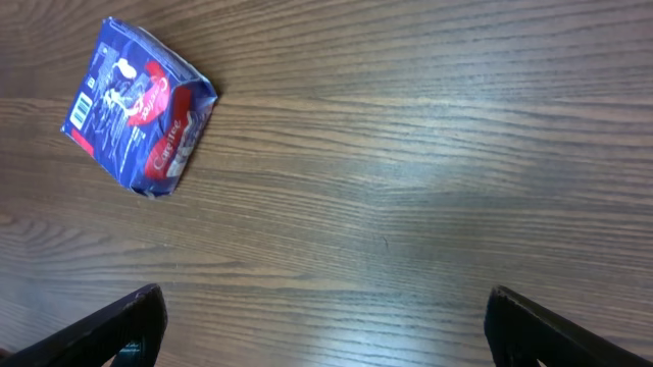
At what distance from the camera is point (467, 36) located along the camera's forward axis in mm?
255

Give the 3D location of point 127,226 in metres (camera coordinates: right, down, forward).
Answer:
(-0.228, 0.052, 0.381)

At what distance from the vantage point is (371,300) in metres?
0.289

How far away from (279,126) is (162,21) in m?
0.182

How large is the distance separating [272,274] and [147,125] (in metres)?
0.177

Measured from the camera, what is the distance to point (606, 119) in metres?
0.228

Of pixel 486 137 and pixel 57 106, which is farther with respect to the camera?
pixel 57 106

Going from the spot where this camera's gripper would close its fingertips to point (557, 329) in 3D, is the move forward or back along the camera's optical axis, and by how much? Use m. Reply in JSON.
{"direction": "back", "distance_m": 0.028}

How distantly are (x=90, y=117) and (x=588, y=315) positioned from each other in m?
0.449

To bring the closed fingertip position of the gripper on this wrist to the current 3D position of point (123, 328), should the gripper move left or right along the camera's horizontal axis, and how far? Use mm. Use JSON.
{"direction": "left", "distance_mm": 46}

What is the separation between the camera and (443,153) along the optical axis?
0.868ft

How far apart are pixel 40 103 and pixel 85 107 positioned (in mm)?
175

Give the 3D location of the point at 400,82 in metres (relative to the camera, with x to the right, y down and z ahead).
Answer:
(0.064, -0.082, 0.273)

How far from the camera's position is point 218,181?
33.7 cm

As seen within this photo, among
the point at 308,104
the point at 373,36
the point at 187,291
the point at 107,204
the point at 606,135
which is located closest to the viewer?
the point at 606,135

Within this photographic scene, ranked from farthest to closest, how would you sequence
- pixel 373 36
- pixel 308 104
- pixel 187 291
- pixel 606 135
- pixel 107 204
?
pixel 107 204 → pixel 187 291 → pixel 308 104 → pixel 373 36 → pixel 606 135

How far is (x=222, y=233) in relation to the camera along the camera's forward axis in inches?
13.28

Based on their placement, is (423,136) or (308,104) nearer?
(423,136)

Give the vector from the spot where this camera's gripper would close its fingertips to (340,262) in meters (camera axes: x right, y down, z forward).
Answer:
(0.015, 0.038, 0.202)

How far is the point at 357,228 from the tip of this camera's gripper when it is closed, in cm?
19.8

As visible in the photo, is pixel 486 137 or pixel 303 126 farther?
pixel 303 126

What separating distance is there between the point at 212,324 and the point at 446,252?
0.249 m

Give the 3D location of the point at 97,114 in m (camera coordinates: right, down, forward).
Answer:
(-0.213, -0.063, 0.309)

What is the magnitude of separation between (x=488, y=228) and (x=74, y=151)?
466 millimetres

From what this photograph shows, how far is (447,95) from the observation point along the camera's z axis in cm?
26.2

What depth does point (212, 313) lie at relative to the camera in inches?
13.63

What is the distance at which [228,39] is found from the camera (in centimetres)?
32.6
